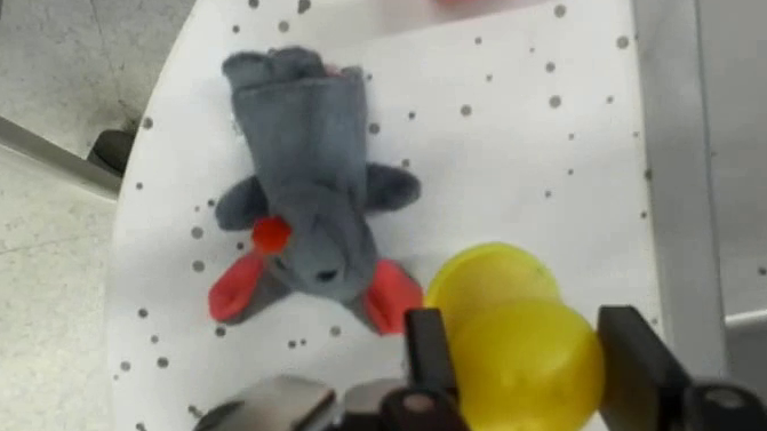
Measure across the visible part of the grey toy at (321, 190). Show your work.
Real size ≈ 5.2 cm
Opposite edges: (315, 293), (329, 67)
Size in the image = √((329 − 315)² + (293 − 67)²) = 226 px
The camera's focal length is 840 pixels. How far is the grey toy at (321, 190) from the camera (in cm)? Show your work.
Distance = focal length × real size ÷ size in the image = 840 × 5.2 ÷ 226 = 19.3 cm
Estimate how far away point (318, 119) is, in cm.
19.1
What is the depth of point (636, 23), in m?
0.202
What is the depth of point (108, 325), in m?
0.229
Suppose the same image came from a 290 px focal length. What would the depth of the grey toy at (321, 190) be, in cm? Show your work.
Distance = focal length × real size ÷ size in the image = 290 × 5.2 ÷ 226 = 6.7 cm
